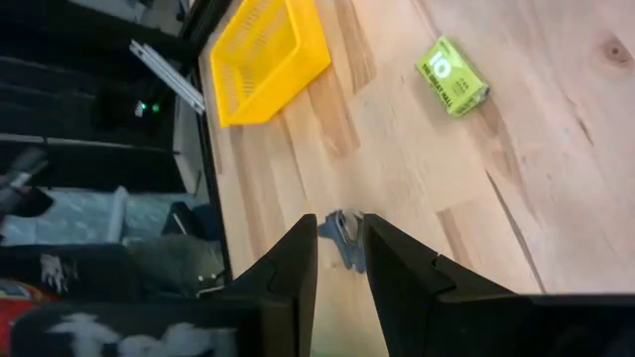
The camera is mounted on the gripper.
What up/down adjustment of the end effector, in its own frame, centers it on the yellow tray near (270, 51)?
up 6.2 cm

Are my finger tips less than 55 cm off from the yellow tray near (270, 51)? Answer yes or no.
yes

